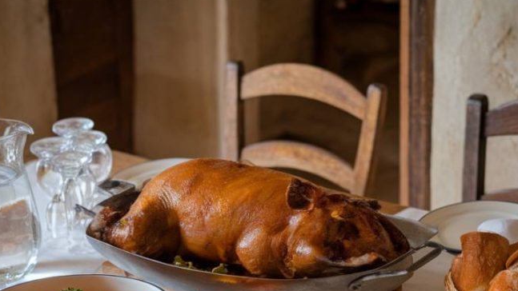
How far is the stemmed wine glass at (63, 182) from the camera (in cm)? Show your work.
Edge pixels: (52, 137), (72, 240)
True span ≈ 18.6 cm
Apparent span = √((72 - 52)² + (240 - 137)²) = 105 px
Focal length ≈ 940 px
Depth = focal length × true span / apparent span = 940 × 18.6 / 105 = 166.5 cm
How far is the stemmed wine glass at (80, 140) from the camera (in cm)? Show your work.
Edge pixels: (58, 120), (108, 178)
True span ≈ 14.5 cm
Apparent span = √((108 - 58)² + (178 - 120)²) = 77 px
Depth = focal length × true span / apparent span = 940 × 14.5 / 77 = 177.0 cm
